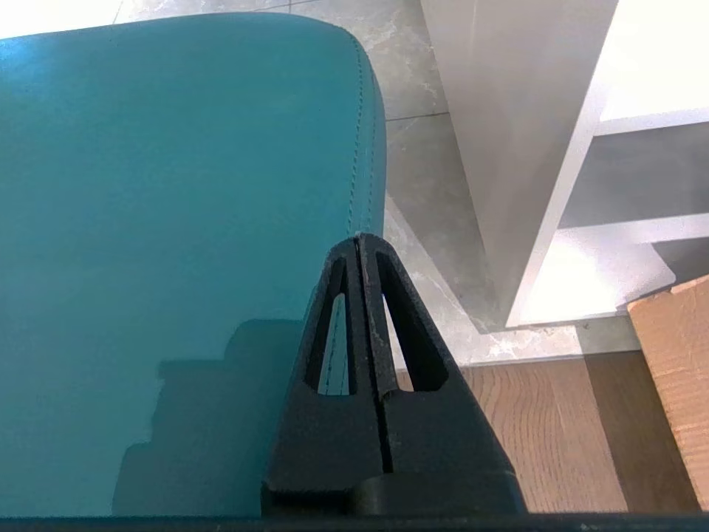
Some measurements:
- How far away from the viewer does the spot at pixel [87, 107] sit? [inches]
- 9.6 in
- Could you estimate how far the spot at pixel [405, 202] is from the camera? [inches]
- 37.5 in
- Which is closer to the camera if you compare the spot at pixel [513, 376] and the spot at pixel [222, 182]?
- the spot at pixel [222, 182]
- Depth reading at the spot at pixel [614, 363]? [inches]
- 28.8 in
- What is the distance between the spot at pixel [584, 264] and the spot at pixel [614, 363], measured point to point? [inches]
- 6.5 in
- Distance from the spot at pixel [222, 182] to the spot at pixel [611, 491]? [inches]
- 26.6 in
